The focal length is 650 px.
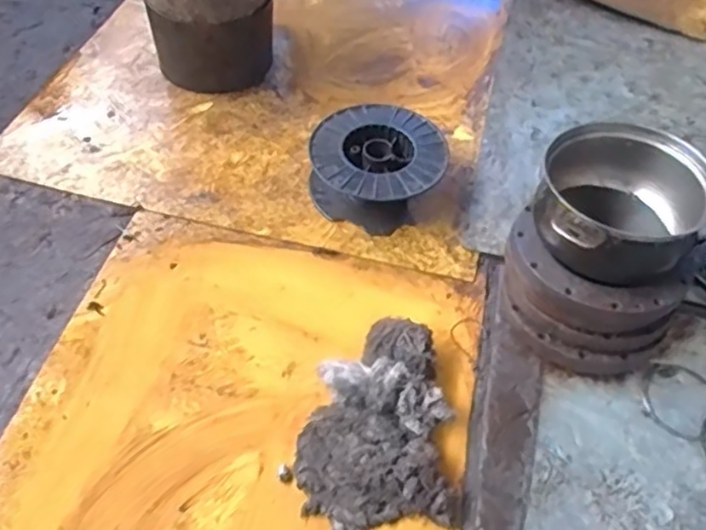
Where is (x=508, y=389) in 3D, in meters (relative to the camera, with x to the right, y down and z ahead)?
(0.224, 0.179, 0.963)

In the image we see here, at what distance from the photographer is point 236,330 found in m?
1.060

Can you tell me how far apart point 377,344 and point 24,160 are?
870 millimetres

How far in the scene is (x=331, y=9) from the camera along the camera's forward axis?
5.218ft

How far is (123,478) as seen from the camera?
93.4 cm

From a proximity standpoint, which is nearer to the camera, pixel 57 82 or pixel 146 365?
pixel 146 365

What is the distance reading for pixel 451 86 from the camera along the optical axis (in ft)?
4.668

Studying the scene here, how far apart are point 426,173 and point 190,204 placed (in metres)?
0.446

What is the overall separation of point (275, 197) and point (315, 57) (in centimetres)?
46.5

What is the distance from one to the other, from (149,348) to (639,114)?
1083mm

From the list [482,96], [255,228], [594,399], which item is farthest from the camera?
[482,96]

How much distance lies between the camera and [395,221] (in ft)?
3.876

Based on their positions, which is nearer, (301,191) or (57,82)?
(301,191)

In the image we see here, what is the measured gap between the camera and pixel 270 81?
1.445 metres

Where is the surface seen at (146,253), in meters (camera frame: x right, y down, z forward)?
(-0.377, -0.021, 1.167)

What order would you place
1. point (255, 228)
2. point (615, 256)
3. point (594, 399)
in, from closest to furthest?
1. point (615, 256)
2. point (594, 399)
3. point (255, 228)

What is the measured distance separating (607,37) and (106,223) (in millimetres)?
1198

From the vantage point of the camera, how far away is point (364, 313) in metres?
1.068

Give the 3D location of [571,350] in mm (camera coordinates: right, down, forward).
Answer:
(311, 121, 953)

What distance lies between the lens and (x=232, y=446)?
3.144 feet

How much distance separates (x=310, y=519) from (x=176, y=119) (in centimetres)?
86.3

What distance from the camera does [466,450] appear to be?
0.947 m

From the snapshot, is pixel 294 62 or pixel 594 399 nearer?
pixel 594 399
